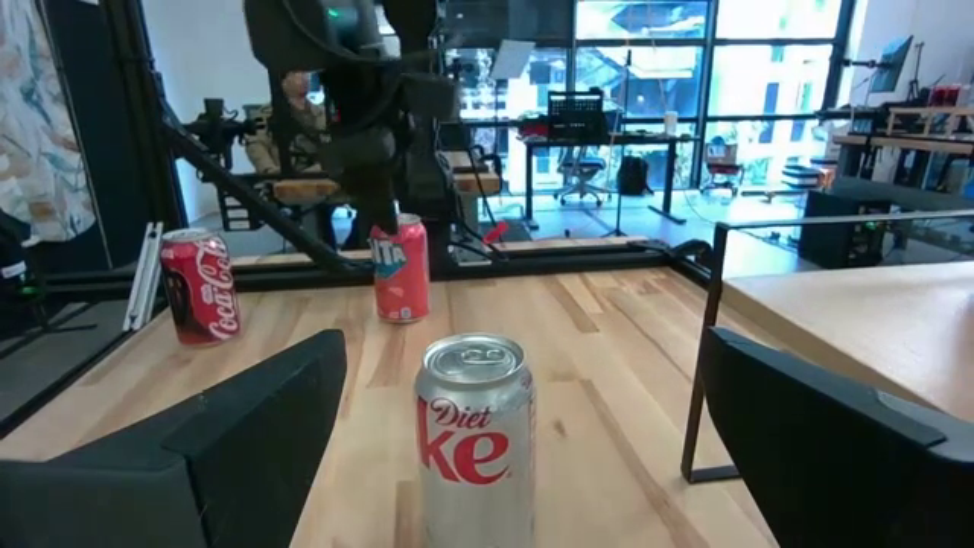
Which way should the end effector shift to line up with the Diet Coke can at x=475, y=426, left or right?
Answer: left
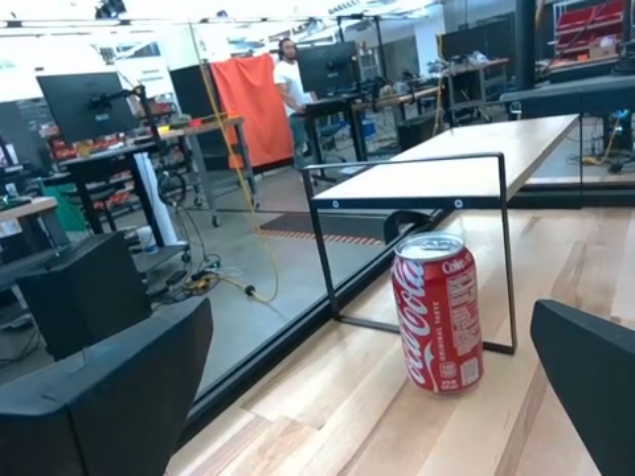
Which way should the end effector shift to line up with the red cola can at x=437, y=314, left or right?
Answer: right
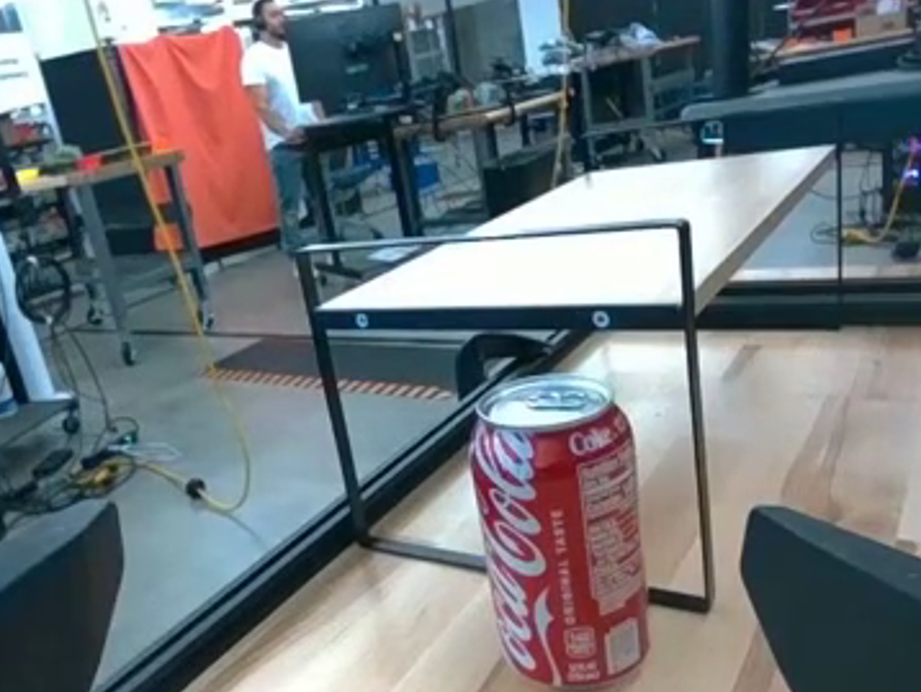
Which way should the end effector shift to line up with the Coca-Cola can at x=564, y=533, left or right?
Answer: right
